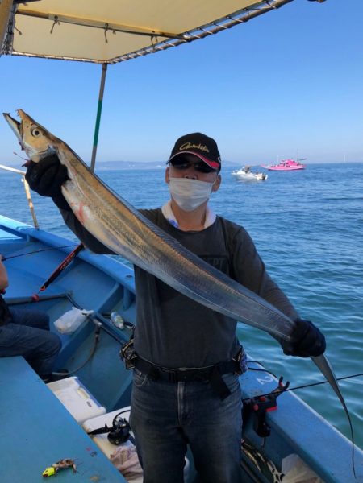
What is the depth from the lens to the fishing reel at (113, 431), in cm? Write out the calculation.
Edge pixels: (89, 435), (129, 409)
True span across the view ≈ 36.9 cm
Span in pixels = √((129 - 89)² + (435 - 409)²) = 48 px
Focal length ≈ 370 px
Distance from the camera = focal length × true span / span in pixels = 370 × 36.9 / 48 = 284.4 cm
